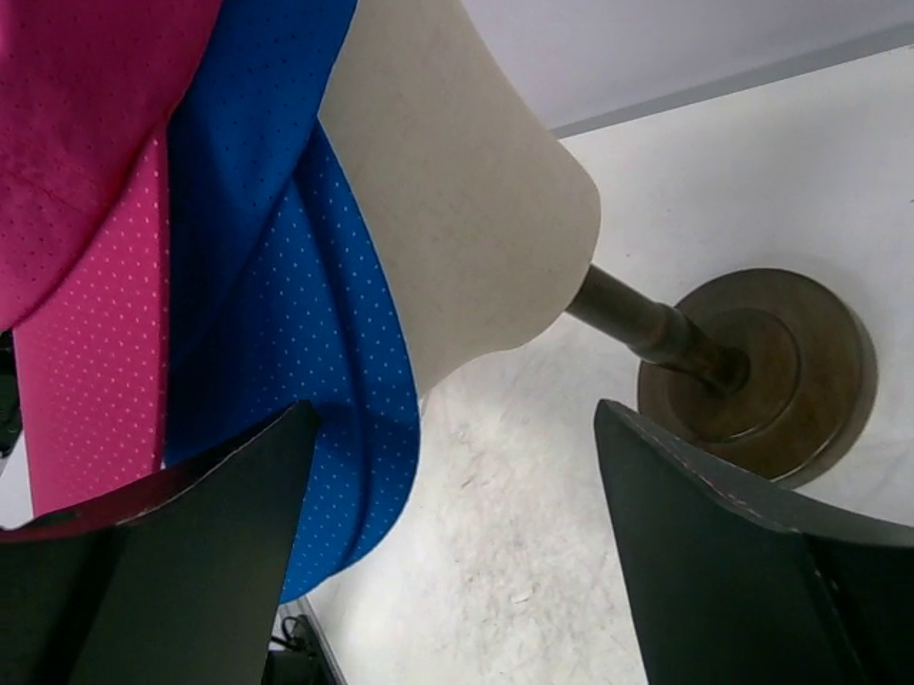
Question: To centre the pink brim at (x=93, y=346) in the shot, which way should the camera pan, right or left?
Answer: Left.

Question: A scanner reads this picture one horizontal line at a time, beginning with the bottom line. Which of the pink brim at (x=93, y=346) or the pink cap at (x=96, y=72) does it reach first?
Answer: The pink brim.

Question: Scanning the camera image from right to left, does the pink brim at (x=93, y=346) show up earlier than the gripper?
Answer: No.

